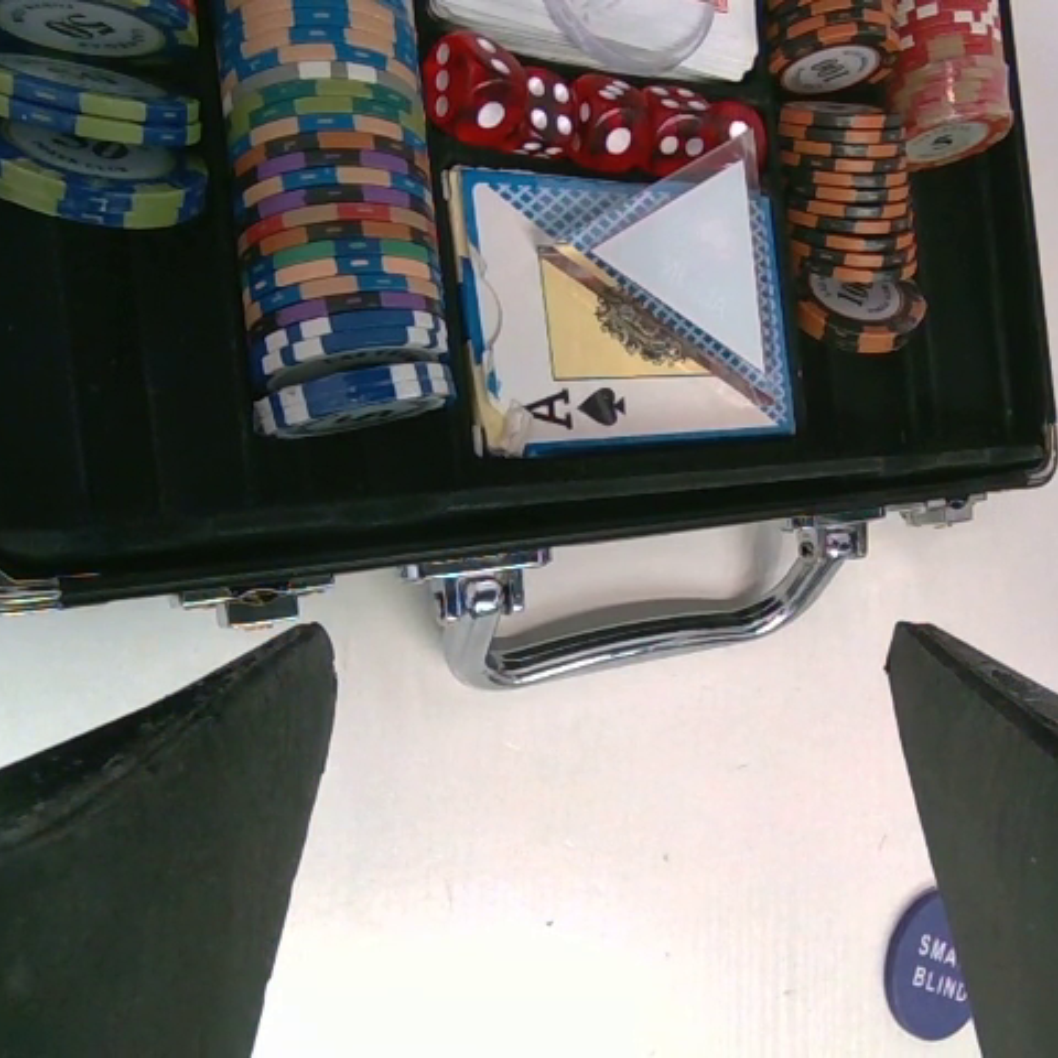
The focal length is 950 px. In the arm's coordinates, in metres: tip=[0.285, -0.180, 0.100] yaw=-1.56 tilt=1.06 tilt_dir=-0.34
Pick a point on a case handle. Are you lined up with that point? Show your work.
Case handle: pixel (607, 640)
Going straight down, the gripper lands at: (411, 631)
Gap right in the picture: about 0.051 m
Gap up in the picture: about -0.004 m
Picture right, in the arm's axes = (cos(yaw), sin(yaw)) = (cos(-1.56), sin(-1.56)) = (0.011, -1.000)
Picture up, in the arm's axes = (-sin(yaw), cos(yaw)) = (1.000, 0.011)
Move = gap right * picture right + gap up * picture up = 0.051 * (0.011, -1.000) + (-0.004) * (1.000, 0.011) = (-0.003, -0.051) m
Target = tip + move = (0.285, -0.180) + (-0.003, -0.051) = (0.282, -0.231) m
Length of the move = sqrt((-0.003)^2 + (-0.051)^2) = 0.051 m
Lined up (within 0.02 m)? 0.051 >= 0.02, so no
